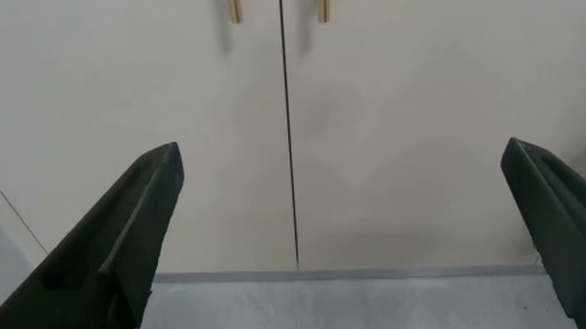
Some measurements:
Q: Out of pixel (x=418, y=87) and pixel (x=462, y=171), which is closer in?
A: pixel (x=418, y=87)
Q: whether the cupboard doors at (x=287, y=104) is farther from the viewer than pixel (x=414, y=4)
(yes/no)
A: yes
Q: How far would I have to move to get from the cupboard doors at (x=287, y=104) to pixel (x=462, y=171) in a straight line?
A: 9.3 inches
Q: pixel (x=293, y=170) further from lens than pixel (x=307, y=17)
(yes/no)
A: yes
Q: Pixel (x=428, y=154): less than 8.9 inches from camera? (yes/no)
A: no
